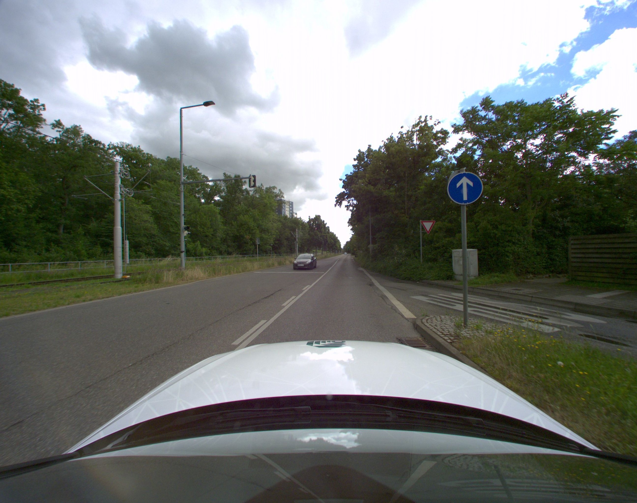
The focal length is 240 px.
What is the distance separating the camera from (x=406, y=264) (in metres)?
14.2

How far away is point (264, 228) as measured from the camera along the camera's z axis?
6046 cm

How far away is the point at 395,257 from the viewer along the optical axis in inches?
592

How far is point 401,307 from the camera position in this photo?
21.6 feet

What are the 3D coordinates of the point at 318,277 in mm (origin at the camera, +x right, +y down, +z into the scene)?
(-302, 1717, 15185)

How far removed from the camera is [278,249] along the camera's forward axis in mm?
74586

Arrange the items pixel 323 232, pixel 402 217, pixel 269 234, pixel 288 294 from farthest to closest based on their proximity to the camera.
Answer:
pixel 323 232 → pixel 269 234 → pixel 402 217 → pixel 288 294

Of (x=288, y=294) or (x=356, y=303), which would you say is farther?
(x=288, y=294)

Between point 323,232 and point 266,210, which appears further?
point 323,232

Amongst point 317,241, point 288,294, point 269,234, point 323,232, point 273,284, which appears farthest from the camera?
point 323,232

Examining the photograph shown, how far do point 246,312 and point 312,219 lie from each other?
171 ft

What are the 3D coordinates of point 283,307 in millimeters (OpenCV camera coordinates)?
(-1134, 1635, 6916)

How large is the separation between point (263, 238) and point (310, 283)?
48.7m

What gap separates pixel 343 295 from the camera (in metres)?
8.56

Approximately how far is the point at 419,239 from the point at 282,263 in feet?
57.1

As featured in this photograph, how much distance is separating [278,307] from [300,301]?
35.2 inches

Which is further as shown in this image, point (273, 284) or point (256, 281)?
point (256, 281)

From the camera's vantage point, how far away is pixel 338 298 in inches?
314

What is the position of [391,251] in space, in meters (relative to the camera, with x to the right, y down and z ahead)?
(5.40, 0.08, 18.76)

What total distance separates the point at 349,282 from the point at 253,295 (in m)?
5.47

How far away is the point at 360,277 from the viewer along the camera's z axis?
14.8 meters

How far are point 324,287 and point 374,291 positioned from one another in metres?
2.30

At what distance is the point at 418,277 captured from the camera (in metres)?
12.3
